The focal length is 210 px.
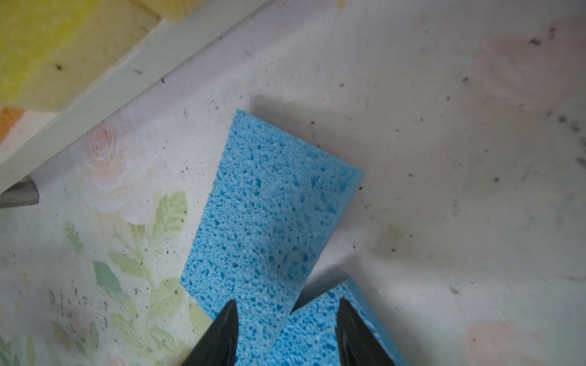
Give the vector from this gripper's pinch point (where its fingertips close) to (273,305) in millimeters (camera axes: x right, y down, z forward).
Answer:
(-9, 11, 23)

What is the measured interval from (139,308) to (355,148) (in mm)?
235

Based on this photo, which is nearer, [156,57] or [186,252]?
[156,57]

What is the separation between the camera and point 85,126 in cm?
10.1

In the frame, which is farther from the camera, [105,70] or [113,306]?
[113,306]

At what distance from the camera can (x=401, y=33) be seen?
0.099 m

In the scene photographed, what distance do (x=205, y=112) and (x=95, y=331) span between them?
27.0cm

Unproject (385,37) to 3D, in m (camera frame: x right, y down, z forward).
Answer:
(0.048, -0.071, 0.101)

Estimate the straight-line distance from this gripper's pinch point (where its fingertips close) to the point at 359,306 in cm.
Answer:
4.1

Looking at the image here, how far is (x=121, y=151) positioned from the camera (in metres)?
0.174

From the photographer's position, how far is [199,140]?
14.6 cm

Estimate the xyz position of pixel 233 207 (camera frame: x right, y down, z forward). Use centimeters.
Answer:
(-3.4, 0.9, 12.7)

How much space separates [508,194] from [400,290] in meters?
0.067

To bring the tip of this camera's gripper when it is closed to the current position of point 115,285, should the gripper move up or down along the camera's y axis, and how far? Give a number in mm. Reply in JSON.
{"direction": "down", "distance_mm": 37}

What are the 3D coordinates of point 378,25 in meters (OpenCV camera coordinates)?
(0.045, -0.076, 0.101)

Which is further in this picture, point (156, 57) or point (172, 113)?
point (172, 113)

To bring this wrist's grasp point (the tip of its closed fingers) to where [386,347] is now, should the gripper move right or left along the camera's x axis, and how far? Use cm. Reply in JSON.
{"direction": "right", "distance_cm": 5.0}

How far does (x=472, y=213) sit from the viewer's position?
0.100 meters

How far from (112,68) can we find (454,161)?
147 mm

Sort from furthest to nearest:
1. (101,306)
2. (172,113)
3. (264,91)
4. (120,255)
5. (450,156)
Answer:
(101,306), (120,255), (172,113), (264,91), (450,156)

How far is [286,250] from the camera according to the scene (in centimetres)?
11.3

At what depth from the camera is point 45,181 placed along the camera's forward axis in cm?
21.9

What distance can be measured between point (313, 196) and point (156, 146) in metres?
0.134

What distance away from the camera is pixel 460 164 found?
9.8cm

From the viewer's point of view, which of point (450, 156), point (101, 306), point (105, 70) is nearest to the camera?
point (105, 70)

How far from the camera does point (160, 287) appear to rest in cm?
18.2

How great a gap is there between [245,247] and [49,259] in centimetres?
28.3
